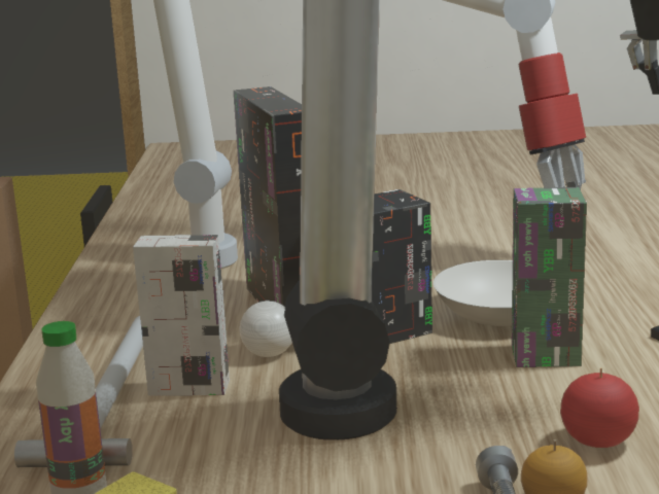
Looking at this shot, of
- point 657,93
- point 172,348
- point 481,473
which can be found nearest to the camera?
point 481,473

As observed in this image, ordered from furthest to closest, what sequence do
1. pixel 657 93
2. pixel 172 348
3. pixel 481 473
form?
pixel 172 348, pixel 657 93, pixel 481 473

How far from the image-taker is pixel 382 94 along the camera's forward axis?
242.9 centimetres

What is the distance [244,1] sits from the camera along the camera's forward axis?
7.764 ft

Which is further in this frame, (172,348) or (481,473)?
(172,348)

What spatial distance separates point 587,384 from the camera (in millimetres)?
1098

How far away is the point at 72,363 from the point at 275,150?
416 mm

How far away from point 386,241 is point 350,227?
0.232 m

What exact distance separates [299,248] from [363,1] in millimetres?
420

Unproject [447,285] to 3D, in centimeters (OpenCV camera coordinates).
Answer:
(15.5, 5.1, 148.2)

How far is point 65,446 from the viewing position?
1047mm

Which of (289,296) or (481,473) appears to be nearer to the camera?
(481,473)

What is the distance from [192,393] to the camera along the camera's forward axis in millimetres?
1269

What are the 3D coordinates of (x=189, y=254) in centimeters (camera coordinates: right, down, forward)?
(-14.9, 0.8, 121.6)

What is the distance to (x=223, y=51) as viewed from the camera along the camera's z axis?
2400 millimetres

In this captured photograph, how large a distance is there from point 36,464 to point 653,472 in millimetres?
598

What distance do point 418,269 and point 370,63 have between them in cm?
36.7

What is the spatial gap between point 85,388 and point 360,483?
0.271 metres

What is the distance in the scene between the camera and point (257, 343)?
1328mm

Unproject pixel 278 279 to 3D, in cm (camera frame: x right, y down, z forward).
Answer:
(-6.3, 4.0, 141.0)

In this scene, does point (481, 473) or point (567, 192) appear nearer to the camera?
point (481, 473)

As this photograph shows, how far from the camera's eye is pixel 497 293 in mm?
1502

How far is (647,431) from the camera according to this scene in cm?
114.3
